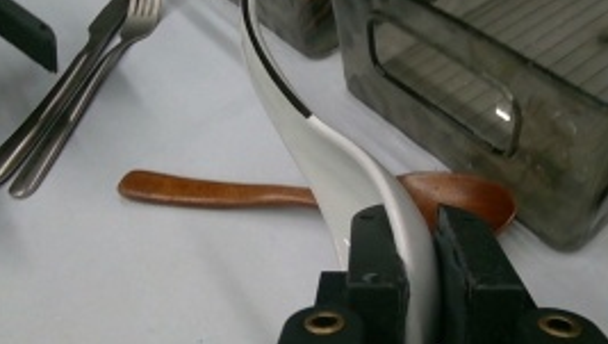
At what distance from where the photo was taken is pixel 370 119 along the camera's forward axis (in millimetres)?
255

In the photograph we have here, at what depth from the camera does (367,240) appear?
0.085 metres

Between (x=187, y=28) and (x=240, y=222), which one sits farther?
(x=187, y=28)

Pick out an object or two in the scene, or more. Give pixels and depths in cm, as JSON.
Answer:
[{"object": "white spoon", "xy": [322, 144], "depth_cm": 11.9}, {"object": "brown wooden spoon", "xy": [224, 194], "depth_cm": 23.2}]

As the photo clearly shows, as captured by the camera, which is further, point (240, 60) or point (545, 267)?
point (240, 60)

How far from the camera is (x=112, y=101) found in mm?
311

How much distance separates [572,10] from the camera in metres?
0.284

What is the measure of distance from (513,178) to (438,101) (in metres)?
0.080

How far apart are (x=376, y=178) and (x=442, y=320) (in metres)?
0.031

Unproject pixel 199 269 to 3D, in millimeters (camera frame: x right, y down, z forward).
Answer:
(-44, 42, 216)

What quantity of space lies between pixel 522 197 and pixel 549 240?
2.1 centimetres

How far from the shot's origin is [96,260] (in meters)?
0.232

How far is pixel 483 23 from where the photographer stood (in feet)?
0.954

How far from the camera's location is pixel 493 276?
70mm

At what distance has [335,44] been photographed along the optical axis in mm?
298

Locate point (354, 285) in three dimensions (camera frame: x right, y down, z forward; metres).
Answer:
(0.007, 0.017, 0.071)

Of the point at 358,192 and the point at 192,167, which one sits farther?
the point at 192,167

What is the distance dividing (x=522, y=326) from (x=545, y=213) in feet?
0.431
